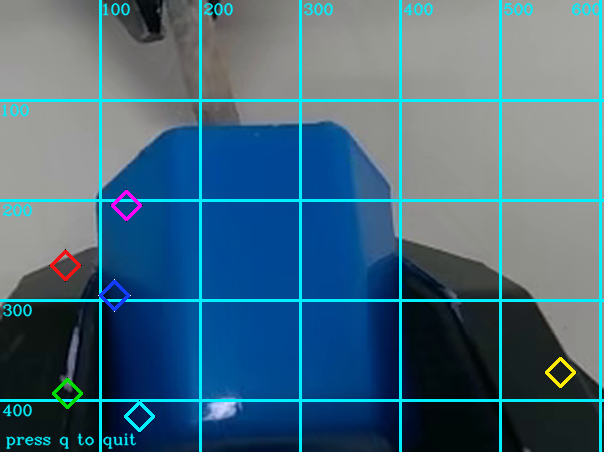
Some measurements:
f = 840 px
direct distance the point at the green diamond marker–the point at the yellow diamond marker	0.039 metres
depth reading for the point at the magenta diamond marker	0.083 metres
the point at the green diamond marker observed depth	0.063 metres
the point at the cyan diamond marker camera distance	0.074 metres
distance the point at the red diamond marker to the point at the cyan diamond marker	0.020 metres
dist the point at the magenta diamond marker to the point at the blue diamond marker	0.009 metres
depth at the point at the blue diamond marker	0.081 metres
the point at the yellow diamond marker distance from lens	0.071 metres
